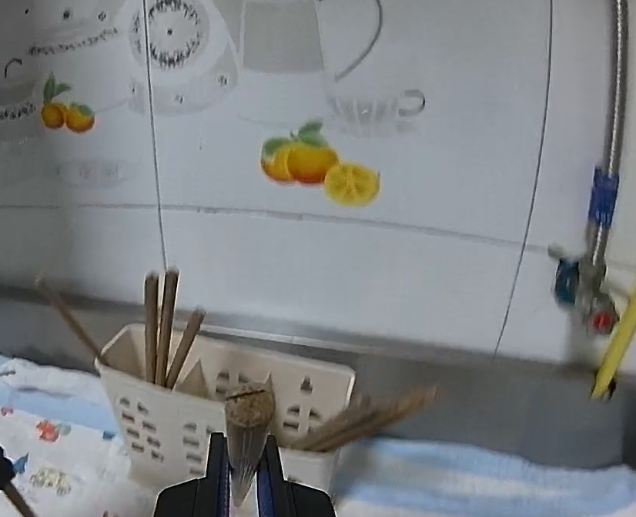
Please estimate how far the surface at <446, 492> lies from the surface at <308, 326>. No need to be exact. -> 21 cm
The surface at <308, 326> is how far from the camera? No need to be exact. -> 45 cm
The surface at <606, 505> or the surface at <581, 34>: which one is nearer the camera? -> the surface at <581, 34>
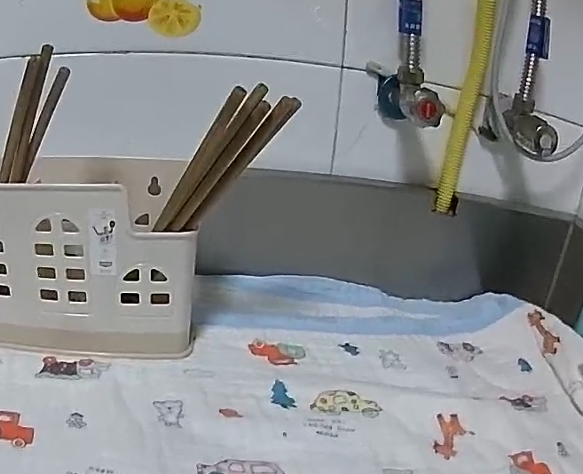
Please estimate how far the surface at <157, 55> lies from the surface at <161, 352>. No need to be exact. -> 26 cm
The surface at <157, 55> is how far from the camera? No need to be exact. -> 47 cm
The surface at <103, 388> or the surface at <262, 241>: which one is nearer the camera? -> the surface at <103, 388>
